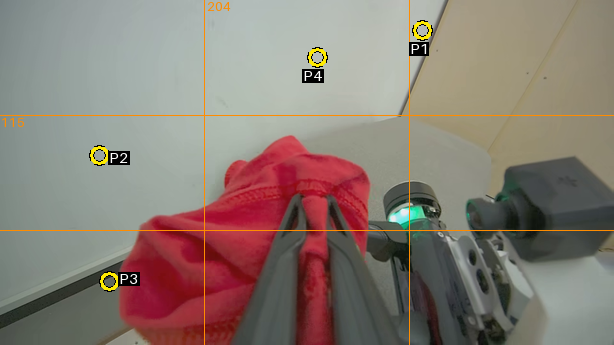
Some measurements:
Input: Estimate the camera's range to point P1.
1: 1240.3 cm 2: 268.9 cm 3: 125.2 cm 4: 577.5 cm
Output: 3
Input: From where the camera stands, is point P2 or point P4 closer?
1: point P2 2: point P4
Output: 1
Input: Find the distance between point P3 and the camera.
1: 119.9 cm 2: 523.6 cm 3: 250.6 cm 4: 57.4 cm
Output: 4
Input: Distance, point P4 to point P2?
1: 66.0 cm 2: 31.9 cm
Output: 1
